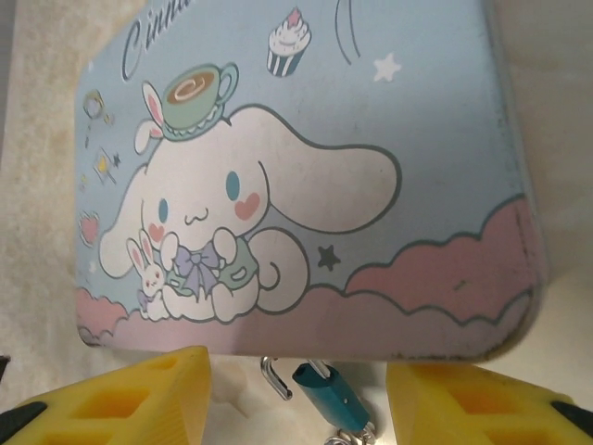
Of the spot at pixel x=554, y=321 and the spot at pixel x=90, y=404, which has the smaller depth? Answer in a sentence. The spot at pixel x=90, y=404 is closest.
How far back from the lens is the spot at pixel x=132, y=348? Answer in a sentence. That's 132 millimeters.
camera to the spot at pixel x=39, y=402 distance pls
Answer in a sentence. Its depth is about 65 millimeters.
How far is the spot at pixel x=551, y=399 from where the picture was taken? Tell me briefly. Close to 64 millimeters.
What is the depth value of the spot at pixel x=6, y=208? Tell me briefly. About 492 millimeters from the camera.
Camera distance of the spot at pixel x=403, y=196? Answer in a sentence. The depth is 74 millimeters.
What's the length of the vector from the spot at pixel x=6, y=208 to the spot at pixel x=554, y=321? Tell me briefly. Around 612 millimeters.
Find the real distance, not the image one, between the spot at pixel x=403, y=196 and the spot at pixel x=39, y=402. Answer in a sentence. I'd say 78 millimeters.
